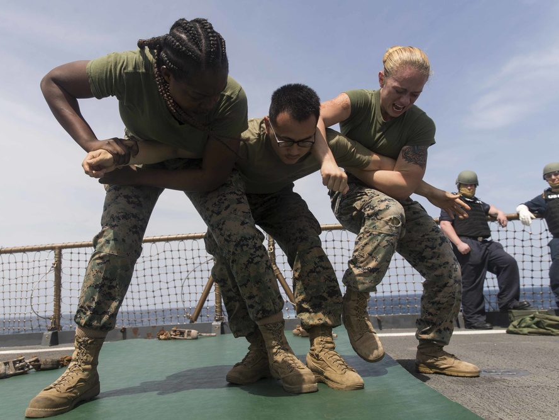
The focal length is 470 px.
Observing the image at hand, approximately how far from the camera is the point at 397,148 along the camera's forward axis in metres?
2.69

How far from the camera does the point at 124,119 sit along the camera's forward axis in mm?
2336

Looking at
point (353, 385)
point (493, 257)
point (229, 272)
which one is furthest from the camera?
point (493, 257)

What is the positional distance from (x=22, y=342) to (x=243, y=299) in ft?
14.2

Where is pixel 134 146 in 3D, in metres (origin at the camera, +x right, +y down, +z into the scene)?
(-0.67, -0.30, 2.18)

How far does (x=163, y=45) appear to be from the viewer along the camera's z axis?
206cm

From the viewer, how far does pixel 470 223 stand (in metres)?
5.80

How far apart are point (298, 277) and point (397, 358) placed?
123cm

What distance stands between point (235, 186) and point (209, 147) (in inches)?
9.3

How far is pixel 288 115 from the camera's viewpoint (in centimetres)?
222

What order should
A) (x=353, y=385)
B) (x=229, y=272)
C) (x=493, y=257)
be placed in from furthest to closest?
1. (x=493, y=257)
2. (x=229, y=272)
3. (x=353, y=385)

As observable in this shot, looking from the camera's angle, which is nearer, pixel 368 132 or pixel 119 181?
pixel 119 181

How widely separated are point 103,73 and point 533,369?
2694mm

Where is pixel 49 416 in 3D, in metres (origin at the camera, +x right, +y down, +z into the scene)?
(-0.90, 0.81, 1.84)

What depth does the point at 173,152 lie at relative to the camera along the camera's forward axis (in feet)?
7.69

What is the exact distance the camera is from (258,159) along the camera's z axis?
2416mm

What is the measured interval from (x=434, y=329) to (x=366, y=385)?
615 millimetres

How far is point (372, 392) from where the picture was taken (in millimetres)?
1980

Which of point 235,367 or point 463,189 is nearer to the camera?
point 235,367

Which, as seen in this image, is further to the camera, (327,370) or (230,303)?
(230,303)

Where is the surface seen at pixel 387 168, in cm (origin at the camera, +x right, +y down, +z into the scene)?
(60, -23, 261)

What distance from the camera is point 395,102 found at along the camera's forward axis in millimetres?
2525

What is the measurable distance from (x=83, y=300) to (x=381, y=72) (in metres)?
1.98
